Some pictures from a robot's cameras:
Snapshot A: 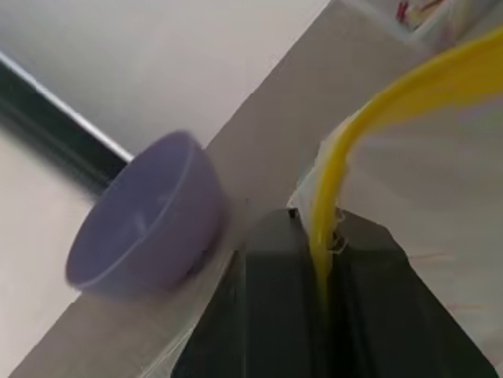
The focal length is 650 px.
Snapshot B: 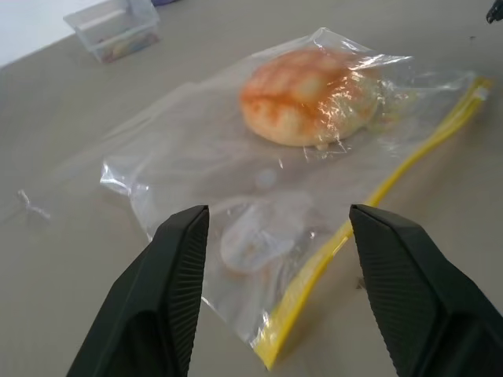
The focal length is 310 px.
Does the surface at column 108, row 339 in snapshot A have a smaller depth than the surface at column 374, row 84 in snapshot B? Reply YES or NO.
NO.

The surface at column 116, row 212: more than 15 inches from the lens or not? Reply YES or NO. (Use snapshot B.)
NO.

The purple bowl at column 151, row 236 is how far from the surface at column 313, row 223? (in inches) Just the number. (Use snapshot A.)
14

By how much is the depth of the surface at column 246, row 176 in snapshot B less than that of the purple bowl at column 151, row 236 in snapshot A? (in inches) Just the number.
9

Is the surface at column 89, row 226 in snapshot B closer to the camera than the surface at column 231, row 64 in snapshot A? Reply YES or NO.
YES.

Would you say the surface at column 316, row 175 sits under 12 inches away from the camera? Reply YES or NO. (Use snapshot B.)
YES.

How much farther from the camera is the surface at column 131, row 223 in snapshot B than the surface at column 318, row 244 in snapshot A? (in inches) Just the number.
4

